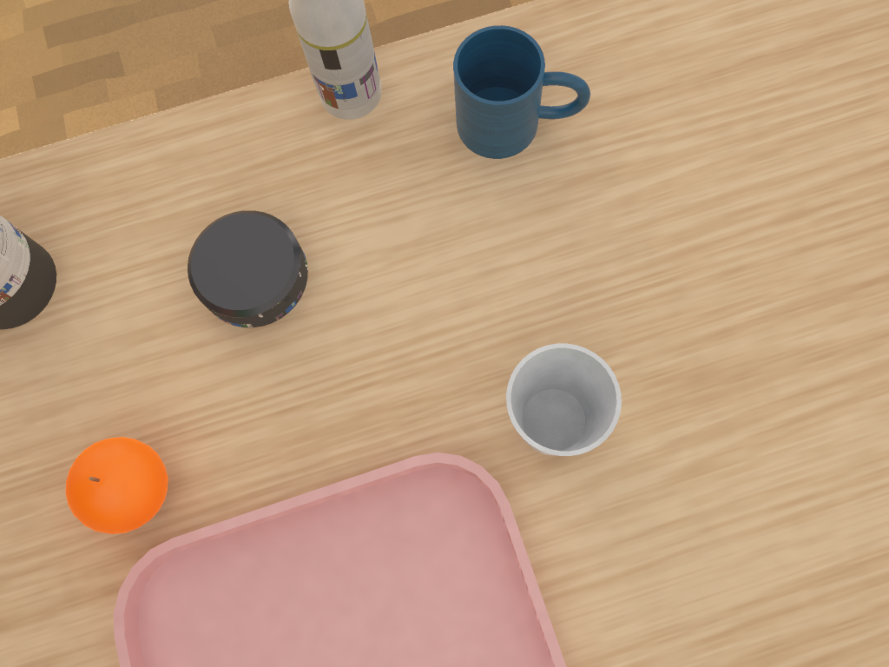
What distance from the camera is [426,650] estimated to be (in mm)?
552

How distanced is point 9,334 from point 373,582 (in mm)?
342

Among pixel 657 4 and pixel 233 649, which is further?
pixel 657 4

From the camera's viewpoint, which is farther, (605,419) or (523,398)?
(523,398)

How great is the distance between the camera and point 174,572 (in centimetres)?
57.4

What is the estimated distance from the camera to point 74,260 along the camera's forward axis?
0.648 meters

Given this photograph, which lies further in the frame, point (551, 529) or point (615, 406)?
point (551, 529)

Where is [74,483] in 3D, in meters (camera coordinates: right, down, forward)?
(-0.245, 0.099, 0.541)

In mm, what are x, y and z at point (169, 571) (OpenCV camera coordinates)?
(-193, 167, 574)

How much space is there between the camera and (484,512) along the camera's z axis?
0.576 m

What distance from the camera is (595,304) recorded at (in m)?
0.619

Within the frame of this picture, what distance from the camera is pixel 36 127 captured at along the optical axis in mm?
1506

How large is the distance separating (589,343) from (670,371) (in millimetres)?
62

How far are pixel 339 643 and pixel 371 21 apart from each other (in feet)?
4.159

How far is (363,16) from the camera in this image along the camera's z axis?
57.9 cm

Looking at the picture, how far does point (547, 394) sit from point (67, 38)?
1.386 meters

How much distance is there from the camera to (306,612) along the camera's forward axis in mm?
563
